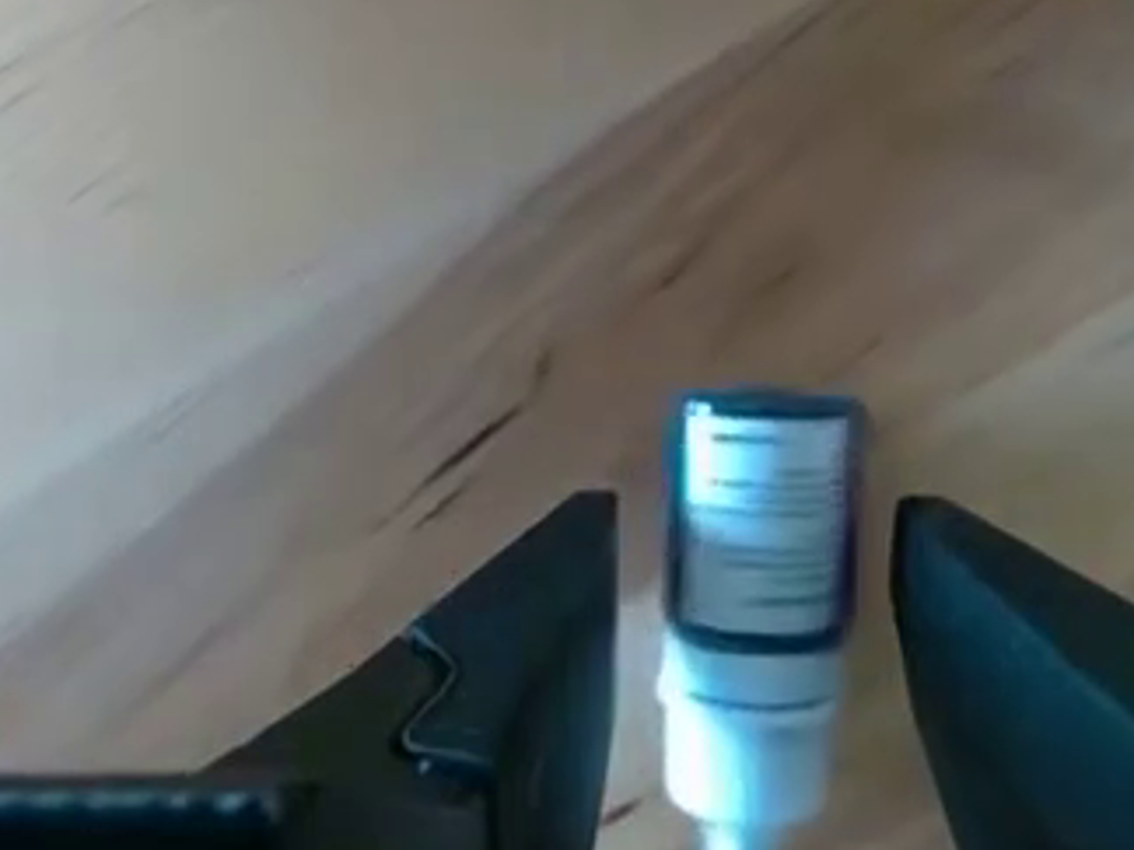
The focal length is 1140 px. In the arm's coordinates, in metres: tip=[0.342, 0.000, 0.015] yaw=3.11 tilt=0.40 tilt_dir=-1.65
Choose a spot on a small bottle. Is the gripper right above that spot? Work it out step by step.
Small bottle: pixel (768, 456)
Going straight down, the gripper lands at: (774, 552)
Offset right in the image: about -0.001 m
Offset up in the image: about 0.010 m
Image right, in the arm's axes = (cos(yaw), sin(yaw)) = (cos(3.11), sin(3.11)) = (-1.000, 0.032)
Image up, in the arm's axes = (-sin(yaw), cos(yaw)) = (-0.032, -1.000)
Move = offset right * image right + offset up * image up = -0.001 * (-1.000, 0.032) + 0.010 * (-0.032, -1.000) = (0.001, -0.010) m
Target = tip + move = (0.342, 0.000) + (0.001, -0.010) = (0.343, -0.010) m
Length of the move = sqrt(0.001^2 + (-0.010)^2) = 0.010 m
Lined up (within 0.02 m)? 0.010 < 0.02, so yes
